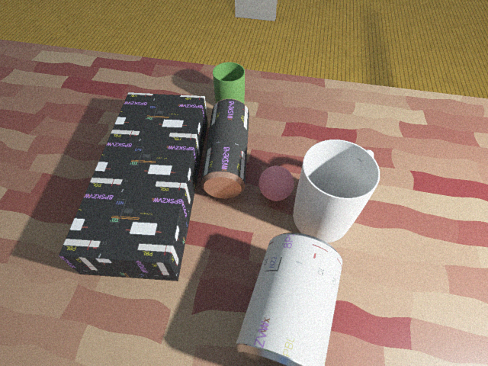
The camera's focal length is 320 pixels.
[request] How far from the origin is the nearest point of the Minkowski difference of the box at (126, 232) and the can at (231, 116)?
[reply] about 0.9 cm
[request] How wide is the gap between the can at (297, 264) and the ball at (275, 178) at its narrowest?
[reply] about 6.3 cm
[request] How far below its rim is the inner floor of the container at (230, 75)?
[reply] about 5.4 cm
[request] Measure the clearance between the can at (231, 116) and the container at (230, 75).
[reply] about 2.7 cm
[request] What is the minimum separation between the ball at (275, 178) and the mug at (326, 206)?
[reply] about 0.8 cm
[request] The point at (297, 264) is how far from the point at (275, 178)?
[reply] about 12.1 cm
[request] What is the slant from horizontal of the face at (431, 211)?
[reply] about 0°
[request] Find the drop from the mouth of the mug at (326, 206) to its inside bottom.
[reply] about 9.2 cm
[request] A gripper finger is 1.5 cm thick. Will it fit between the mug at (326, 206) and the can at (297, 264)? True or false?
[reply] true
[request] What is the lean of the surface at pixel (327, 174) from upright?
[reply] about 2°
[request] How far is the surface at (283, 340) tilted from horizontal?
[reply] about 2°
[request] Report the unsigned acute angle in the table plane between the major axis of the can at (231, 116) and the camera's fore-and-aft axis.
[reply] about 2°
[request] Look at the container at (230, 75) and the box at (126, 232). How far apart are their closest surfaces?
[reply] about 3.5 cm
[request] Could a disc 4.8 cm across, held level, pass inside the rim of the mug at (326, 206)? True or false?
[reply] true
